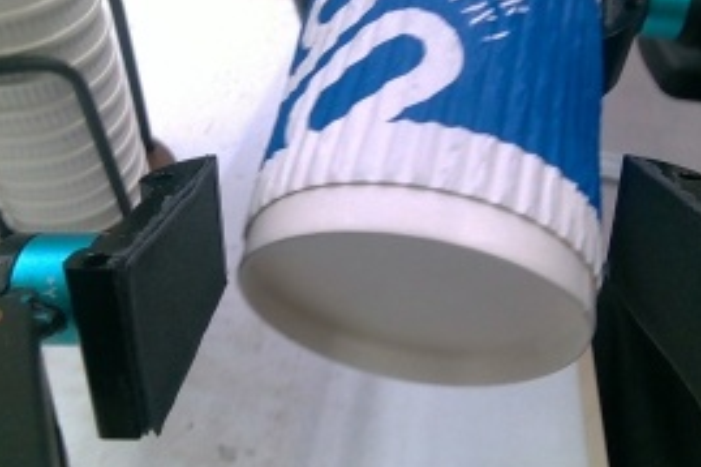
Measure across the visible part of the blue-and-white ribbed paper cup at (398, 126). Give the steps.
Physical size: about 5.7 cm
Edge pixels: (278, 125), (599, 128)
Apparent size = sqrt((599 - 278)^2 + (128 - 125)^2) = 321 px
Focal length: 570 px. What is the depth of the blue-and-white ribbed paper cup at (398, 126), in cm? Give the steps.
Distance = focal length * physical size / apparent size = 570 * 5.7 / 321 = 10.1 cm
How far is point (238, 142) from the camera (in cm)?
38.1
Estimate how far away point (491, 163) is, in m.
0.091
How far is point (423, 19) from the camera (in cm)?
10.4
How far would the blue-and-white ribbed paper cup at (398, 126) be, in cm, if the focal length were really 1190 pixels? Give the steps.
Distance = focal length * physical size / apparent size = 1190 * 5.7 / 321 = 21.1 cm
